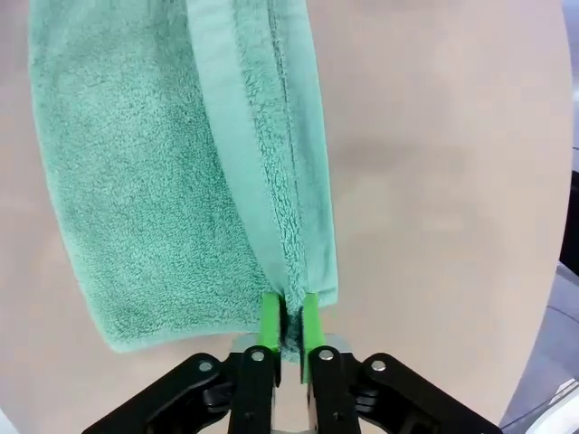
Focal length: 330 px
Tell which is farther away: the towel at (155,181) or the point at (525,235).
the point at (525,235)

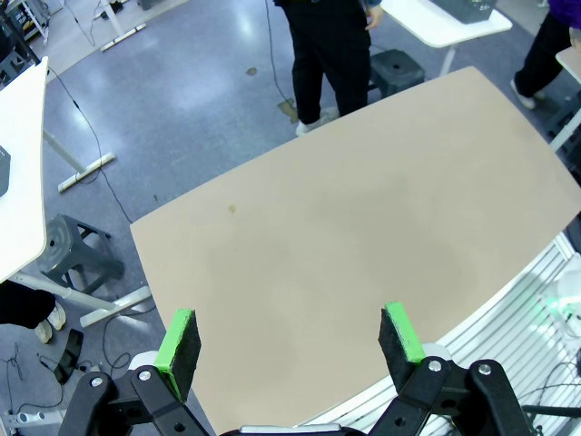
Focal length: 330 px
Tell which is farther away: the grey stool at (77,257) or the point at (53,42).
the point at (53,42)

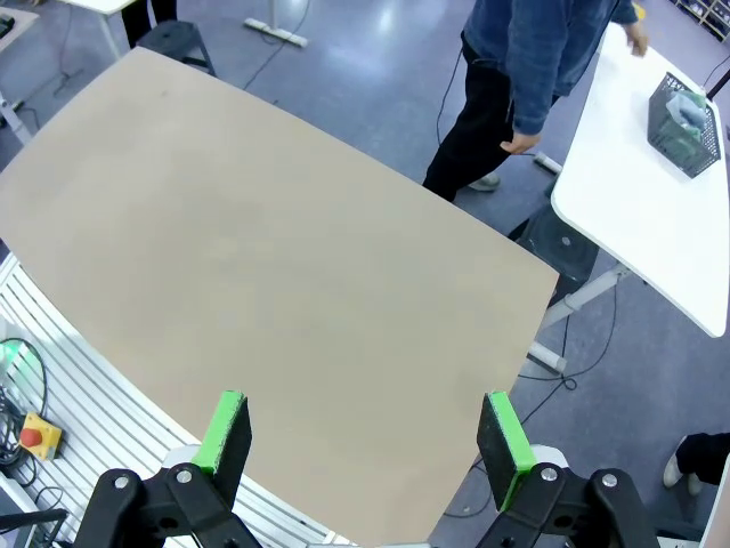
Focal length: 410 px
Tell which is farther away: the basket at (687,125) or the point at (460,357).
the basket at (687,125)

